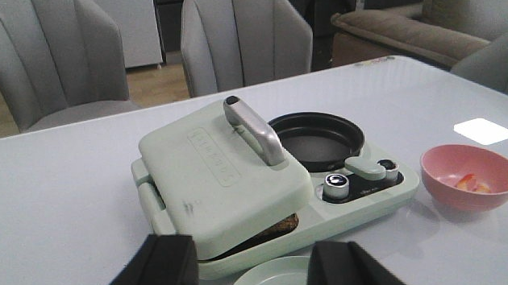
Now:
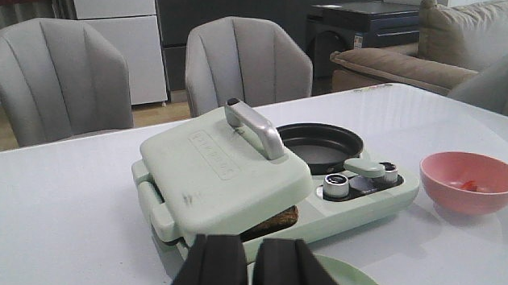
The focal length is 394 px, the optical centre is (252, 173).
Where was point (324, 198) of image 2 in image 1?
[324, 199]
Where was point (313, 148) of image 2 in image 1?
[313, 139]
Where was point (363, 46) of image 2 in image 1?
[365, 6]
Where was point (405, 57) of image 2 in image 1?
[408, 21]
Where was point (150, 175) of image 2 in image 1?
[150, 176]
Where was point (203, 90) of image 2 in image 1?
[200, 62]
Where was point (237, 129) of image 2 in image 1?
[236, 127]
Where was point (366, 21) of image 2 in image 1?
out of view
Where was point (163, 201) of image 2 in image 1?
[164, 207]
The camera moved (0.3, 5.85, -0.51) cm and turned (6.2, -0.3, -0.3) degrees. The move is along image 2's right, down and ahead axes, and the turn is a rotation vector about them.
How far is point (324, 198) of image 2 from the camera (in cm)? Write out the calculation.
In image 1: (324, 199)
Lens distortion: small
With the camera's turn undone = (324, 199) rotated by (-6.2, 0.3, 0.3) degrees = (327, 243)
Shift in y = 243 - 198 = 45 px
Pixels from centre = 243 - 173 = 70 px
Depth = (focal length * move down - pixels from centre * move ahead) / shift = (394 * 5.85 - 70 * (-0.51)) / 45 = (2304.9 - (-35.7)) / 45 = 2340.6 / 45 = 52.0 cm
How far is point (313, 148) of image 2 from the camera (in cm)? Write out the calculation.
In image 1: (313, 139)
Lens distortion: small
With the camera's turn undone = (313, 139) rotated by (-6.2, 0.3, 0.3) degrees = (315, 182)
Shift in y = 182 - 148 = 34 px
Pixels from centre = 182 - 173 = 9 px
Depth = (focal length * move down - pixels from centre * move ahead) / shift = (394 * 5.85 - 9 * (-0.51)) / 34 = (2304.9 - (-4.59)) / 34 = 2309.49 / 34 = 67.9 cm
